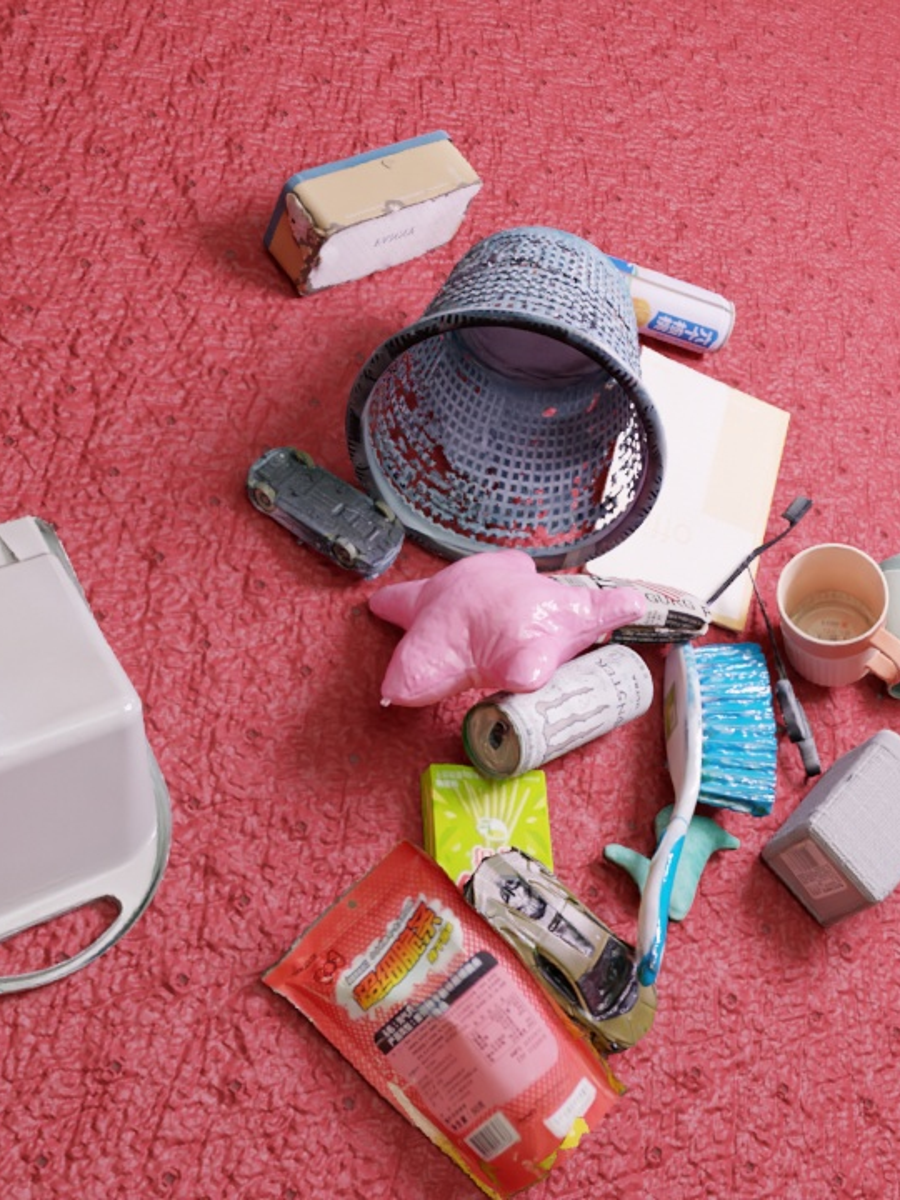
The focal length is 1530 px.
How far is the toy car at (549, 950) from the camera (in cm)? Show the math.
Opposite edges: (484, 856), (644, 1034)
Physical size across the line of sight ≈ 15.4 cm
Apparent size = √((644 - 484)² + (1034 - 856)²) = 239 px
Depth = focal length × physical size / apparent size = 1530 × 15.4 / 239 = 98.6 cm
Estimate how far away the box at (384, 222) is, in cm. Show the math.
Opposite edges: (264, 246), (480, 179)
Physical size across the line of sight ≈ 17.9 cm
Apparent size = √((480 - 264)² + (246 - 179)²) = 226 px
Depth = focal length × physical size / apparent size = 1530 × 17.9 / 226 = 121.2 cm
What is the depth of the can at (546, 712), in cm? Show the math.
Opposite edges: (465, 754), (648, 668)
Physical size across the line of sight ≈ 14.1 cm
Apparent size = √((648 - 465)² + (754 - 668)²) = 202 px
Depth = focal length × physical size / apparent size = 1530 × 14.1 / 202 = 106.8 cm
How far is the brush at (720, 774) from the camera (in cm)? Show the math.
Opposite edges: (685, 643), (648, 986)
Physical size across the line of sight ≈ 24.3 cm
Apparent size = √((685 - 648)² + (986 - 643)²) = 345 px
Depth = focal length × physical size / apparent size = 1530 × 24.3 / 345 = 107.8 cm
